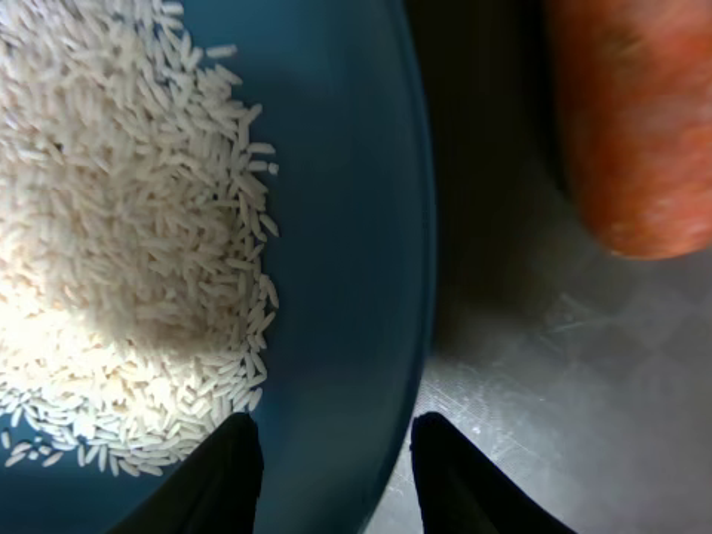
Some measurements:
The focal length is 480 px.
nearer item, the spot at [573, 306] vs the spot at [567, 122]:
the spot at [567, 122]
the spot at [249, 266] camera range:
11 cm
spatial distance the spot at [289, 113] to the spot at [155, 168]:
3 cm
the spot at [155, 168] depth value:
10 cm
